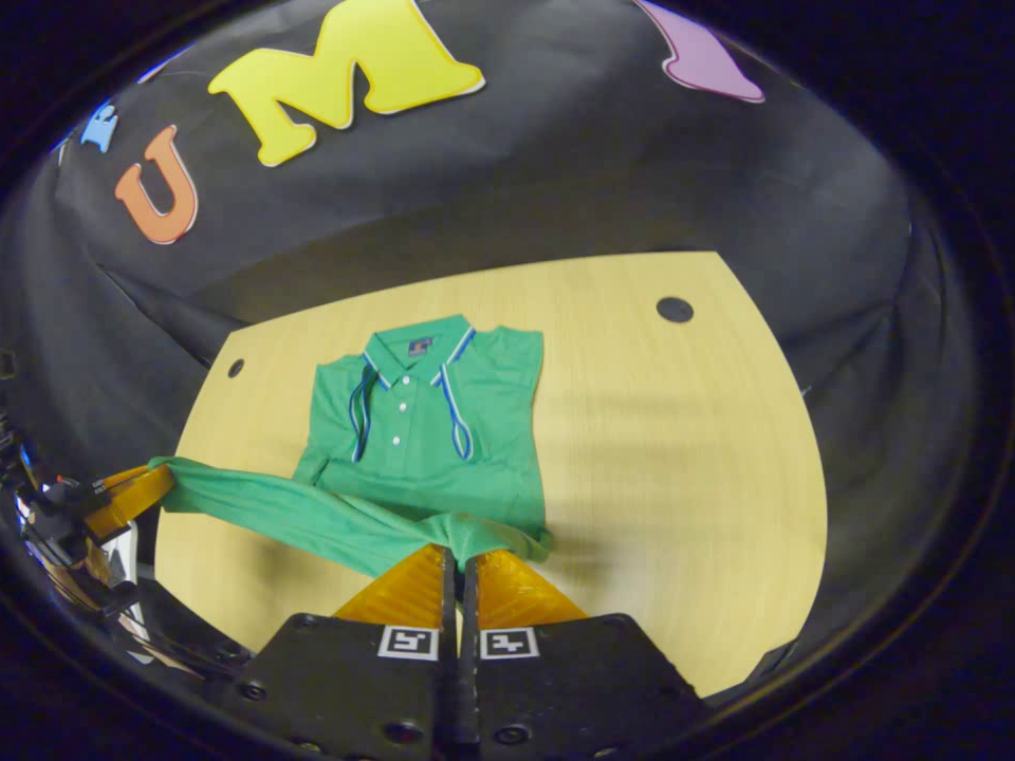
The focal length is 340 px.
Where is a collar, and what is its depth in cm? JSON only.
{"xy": [447, 331], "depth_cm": 49.2}
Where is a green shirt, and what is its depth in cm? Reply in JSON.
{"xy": [420, 447], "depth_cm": 39.3}
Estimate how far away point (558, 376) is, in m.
0.41
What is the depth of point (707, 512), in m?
0.26
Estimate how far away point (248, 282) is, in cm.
54.7
